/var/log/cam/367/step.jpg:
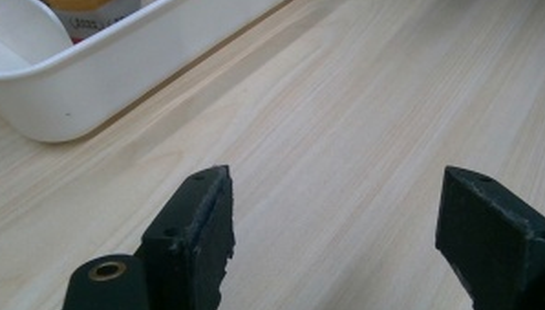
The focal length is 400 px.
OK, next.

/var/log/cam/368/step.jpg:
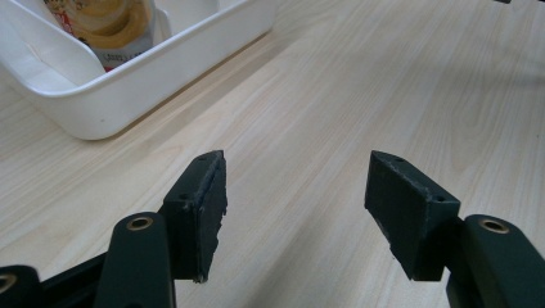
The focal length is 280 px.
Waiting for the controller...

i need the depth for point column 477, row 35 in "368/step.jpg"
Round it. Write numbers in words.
Thirty centimetres

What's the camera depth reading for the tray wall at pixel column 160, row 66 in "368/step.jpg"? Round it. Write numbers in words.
Nineteen centimetres

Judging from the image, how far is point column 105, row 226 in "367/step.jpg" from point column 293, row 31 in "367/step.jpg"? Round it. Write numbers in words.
Sixteen centimetres

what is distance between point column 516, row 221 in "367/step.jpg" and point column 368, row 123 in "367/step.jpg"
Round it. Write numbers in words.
Fourteen centimetres

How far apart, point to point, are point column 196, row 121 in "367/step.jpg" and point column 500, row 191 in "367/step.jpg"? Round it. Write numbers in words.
Sixteen centimetres

